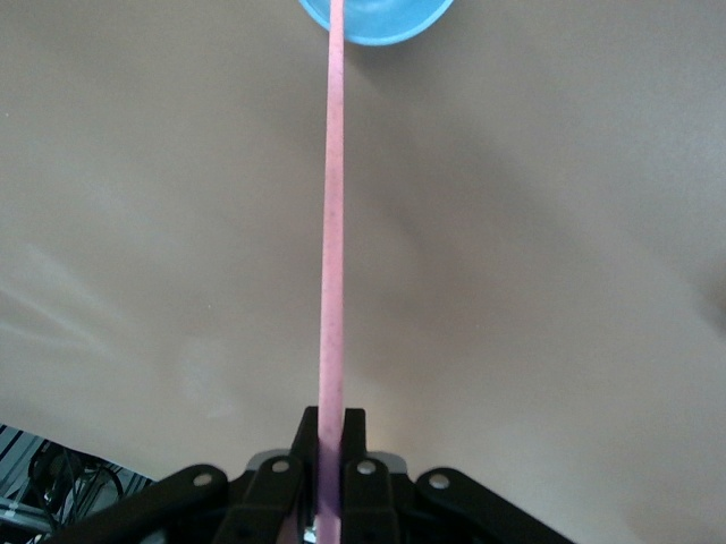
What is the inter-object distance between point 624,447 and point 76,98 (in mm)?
669

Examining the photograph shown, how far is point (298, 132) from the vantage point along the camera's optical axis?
324 mm

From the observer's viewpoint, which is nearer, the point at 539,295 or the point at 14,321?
the point at 539,295

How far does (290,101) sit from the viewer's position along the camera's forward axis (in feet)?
1.019

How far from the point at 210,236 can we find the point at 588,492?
23.82 inches

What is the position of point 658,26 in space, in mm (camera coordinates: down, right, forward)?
(-152, 180, 267)

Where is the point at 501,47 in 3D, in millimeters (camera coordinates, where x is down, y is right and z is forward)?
(-146, 88, 280)

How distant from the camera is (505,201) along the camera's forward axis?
0.346 metres

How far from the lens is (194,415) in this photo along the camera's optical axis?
1.831 feet

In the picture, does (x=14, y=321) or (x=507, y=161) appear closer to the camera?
(x=507, y=161)

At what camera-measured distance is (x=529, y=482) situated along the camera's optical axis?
0.603 metres

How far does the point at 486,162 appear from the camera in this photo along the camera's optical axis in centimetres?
32.8

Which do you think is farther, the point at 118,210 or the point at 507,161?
the point at 118,210

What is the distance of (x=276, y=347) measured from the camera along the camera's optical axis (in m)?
0.468

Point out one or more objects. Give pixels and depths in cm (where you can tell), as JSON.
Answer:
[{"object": "cup", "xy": [374, 20], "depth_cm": 22.4}, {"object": "chopstick", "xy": [331, 227]}]

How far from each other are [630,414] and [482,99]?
40.9cm

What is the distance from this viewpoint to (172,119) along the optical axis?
1.063 ft

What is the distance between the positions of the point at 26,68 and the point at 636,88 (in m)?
0.422
